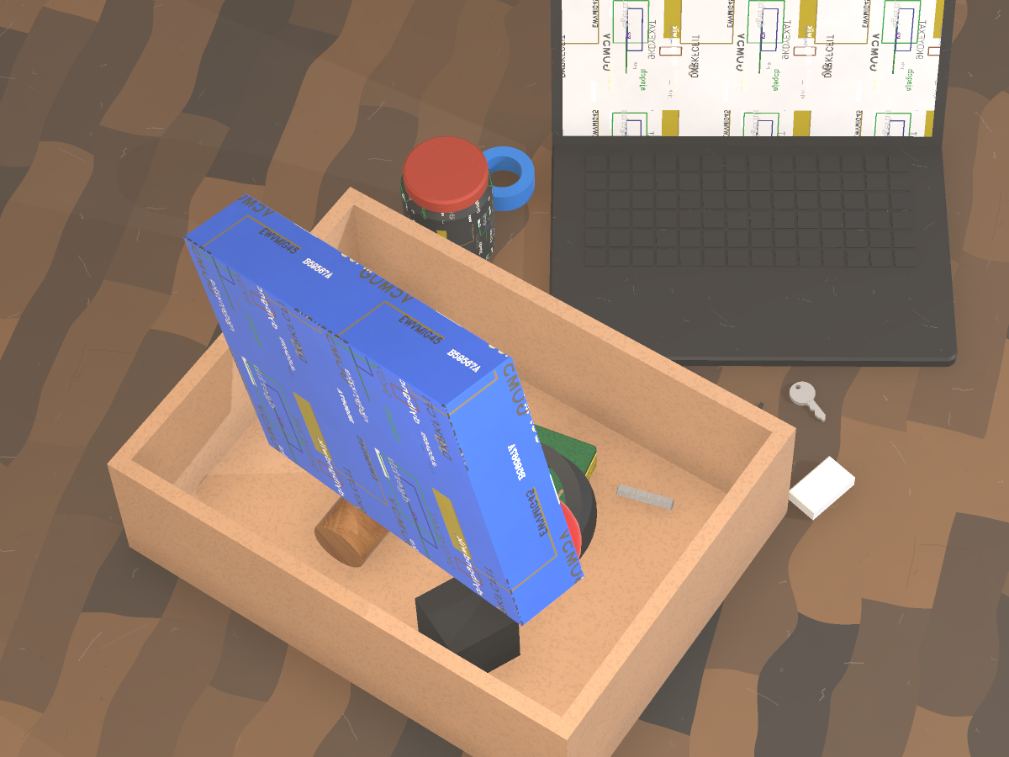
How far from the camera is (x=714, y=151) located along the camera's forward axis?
236.2cm

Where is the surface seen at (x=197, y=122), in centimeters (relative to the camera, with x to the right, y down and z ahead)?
(-25.7, -21.4, 240.8)

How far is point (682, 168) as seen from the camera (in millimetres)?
2352

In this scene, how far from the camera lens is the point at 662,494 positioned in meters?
2.19

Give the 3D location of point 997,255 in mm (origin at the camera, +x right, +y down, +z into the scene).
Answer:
(396, -99, 2312)

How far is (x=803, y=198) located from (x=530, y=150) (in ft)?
0.76

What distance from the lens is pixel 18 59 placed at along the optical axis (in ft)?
8.04

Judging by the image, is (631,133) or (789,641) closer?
(789,641)

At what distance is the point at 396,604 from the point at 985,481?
46.0cm

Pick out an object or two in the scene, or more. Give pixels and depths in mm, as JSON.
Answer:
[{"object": "key", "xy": [805, 398], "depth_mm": 2237}]

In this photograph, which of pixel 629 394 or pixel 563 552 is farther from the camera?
pixel 629 394

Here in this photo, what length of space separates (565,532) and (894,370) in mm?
437

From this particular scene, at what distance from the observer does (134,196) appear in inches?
93.20

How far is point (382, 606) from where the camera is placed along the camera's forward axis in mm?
2147

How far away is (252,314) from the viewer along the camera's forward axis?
78.38 inches

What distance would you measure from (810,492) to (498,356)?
435mm

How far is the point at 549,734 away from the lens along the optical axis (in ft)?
6.44

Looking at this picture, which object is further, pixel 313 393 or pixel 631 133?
pixel 631 133
